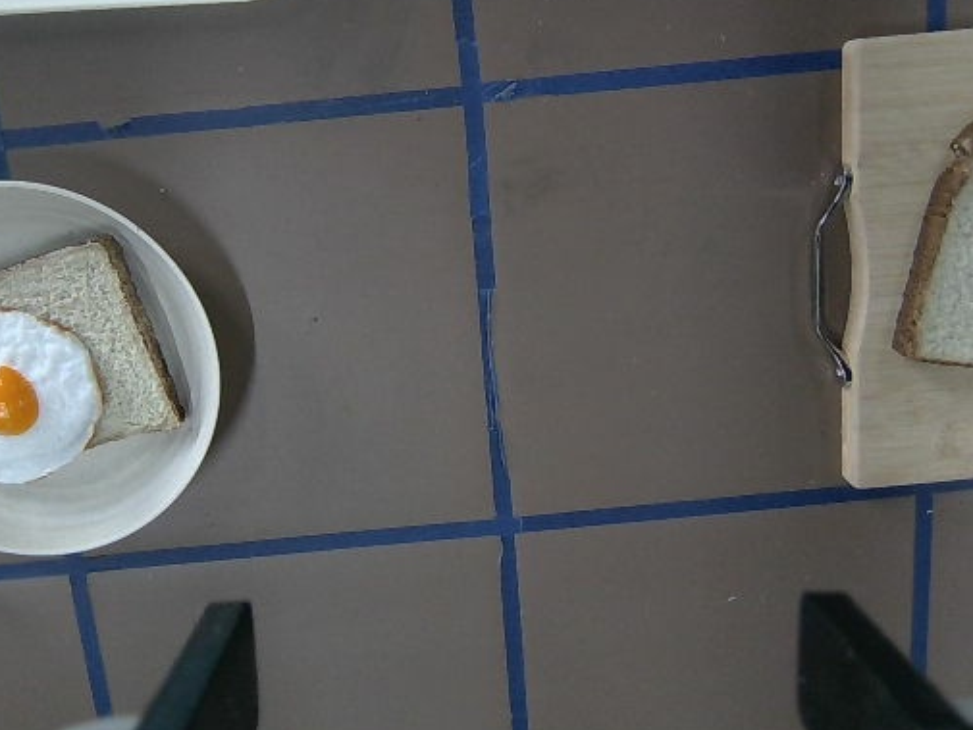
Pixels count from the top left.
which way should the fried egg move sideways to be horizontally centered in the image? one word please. right
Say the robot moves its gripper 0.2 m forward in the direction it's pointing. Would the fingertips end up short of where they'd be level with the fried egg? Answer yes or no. yes
